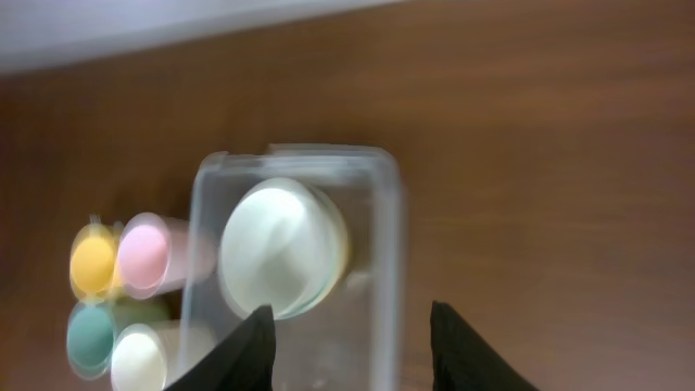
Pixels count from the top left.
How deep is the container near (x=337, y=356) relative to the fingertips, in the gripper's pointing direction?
Around 17.6 centimetres
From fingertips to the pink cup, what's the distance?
Around 33.3 centimetres
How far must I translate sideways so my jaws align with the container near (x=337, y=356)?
0.8 centimetres left
